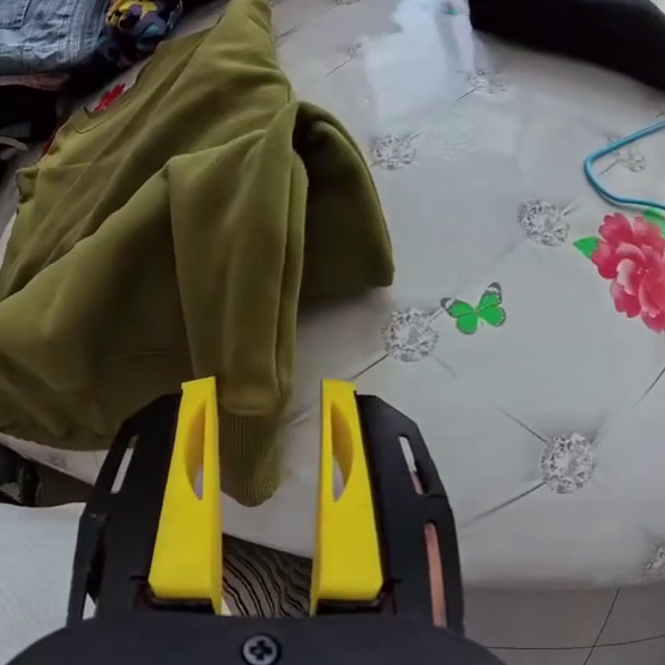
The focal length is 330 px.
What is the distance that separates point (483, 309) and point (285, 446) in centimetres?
14.5

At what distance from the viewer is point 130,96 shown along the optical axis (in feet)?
1.214

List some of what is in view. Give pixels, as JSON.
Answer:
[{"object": "long sleeve", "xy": [175, 235]}, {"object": "bed", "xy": [582, 379]}]

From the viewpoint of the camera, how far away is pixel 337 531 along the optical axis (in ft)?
0.212

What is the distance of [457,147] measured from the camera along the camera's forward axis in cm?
22.1

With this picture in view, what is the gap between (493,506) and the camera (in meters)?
0.163

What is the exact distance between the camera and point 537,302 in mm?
186

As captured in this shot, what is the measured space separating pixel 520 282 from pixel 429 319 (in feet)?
0.201

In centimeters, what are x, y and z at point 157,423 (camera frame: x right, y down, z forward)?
(-4.9, 2.5, 8.3)

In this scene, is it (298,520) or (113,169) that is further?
(113,169)

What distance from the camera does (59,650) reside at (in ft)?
0.081

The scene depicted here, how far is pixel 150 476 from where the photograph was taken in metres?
0.068

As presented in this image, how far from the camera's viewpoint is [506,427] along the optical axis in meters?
0.172

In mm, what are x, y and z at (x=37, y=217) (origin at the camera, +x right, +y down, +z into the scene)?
(-422, -198, 364)

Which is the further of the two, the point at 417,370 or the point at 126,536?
the point at 417,370

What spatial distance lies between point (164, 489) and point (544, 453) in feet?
0.613

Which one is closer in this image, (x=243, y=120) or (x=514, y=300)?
(x=514, y=300)

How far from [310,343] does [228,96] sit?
0.220m
